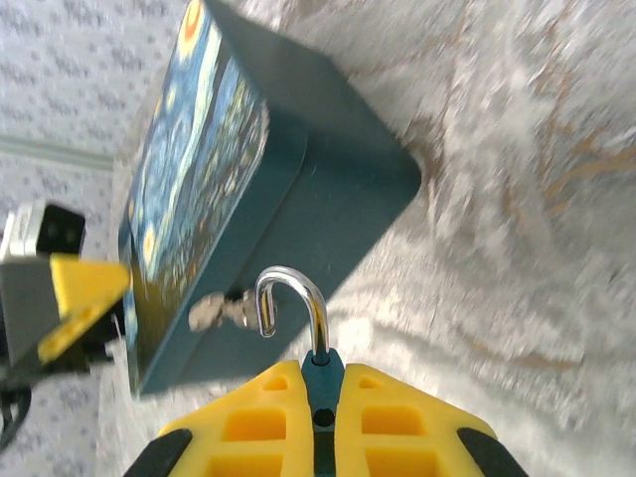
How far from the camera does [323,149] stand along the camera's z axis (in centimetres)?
12.8

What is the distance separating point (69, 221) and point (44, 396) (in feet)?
1.771

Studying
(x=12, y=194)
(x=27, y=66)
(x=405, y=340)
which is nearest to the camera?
(x=405, y=340)

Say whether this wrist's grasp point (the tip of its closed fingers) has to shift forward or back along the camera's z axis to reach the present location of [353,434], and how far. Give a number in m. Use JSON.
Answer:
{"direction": "back", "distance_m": 0.031}

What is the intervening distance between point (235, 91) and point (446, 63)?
3.35 inches

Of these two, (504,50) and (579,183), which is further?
(504,50)

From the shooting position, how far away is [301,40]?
0.807 feet

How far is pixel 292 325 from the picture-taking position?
204mm

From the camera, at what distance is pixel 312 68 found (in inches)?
7.29

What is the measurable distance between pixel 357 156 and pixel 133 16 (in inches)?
20.78

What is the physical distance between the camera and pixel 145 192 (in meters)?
0.219

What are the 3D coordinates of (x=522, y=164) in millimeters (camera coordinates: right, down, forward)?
(67, -24, 126)

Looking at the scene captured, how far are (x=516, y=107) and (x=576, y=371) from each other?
0.085m

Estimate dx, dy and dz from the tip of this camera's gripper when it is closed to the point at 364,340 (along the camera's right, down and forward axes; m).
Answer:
(0.019, 0.011, 0.083)

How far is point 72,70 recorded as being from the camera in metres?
0.592

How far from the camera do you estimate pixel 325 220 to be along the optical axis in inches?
5.86

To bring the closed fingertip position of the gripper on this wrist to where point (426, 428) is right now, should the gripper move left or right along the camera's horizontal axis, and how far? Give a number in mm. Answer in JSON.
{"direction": "right", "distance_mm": 18}

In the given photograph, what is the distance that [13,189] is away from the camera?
2.384ft

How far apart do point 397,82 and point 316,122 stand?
0.066 m

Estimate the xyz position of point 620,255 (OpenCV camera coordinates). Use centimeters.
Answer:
(8.1, 0.5, 10.3)

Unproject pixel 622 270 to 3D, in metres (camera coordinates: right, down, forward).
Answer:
(0.081, 0.008, 0.102)

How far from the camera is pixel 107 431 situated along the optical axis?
1.920ft

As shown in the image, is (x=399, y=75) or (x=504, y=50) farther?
(x=399, y=75)

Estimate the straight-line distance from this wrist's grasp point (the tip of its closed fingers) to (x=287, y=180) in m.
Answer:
0.064

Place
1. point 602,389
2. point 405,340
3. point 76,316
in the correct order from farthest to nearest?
point 76,316 → point 405,340 → point 602,389

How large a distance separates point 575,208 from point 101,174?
912 mm
